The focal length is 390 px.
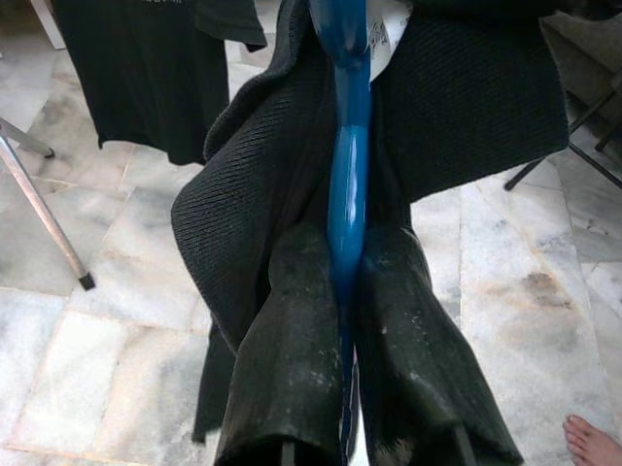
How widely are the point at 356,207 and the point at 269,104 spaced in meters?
0.039

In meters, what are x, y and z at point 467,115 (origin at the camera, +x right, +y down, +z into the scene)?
(0.040, -0.032, 0.101)

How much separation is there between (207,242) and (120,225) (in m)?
0.915

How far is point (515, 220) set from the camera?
104.3 centimetres

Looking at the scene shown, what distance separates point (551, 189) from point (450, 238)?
1.249ft

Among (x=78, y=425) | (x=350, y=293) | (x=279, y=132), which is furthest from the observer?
(x=78, y=425)

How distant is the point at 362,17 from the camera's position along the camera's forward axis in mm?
80

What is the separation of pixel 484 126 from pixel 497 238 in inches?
39.50

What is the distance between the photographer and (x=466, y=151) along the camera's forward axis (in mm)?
104

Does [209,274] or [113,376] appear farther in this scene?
[113,376]

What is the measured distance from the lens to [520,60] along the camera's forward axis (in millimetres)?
94

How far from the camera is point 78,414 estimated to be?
718 mm

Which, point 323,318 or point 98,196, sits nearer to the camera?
point 323,318

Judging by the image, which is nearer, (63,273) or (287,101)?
(287,101)

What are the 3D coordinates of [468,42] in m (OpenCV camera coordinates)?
(0.038, -0.048, 0.095)

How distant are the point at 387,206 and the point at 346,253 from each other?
0.034 meters

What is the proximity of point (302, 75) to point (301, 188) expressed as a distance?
0.030 meters

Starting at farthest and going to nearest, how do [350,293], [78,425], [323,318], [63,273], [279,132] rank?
1. [63,273]
2. [78,425]
3. [279,132]
4. [350,293]
5. [323,318]

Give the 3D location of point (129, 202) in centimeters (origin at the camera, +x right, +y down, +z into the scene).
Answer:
(-44.6, -8.4, 95.0)

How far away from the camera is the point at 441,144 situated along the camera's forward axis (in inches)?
4.19

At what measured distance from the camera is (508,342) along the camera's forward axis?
866 millimetres

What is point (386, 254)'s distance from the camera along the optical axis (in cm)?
8.2

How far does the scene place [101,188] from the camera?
963mm
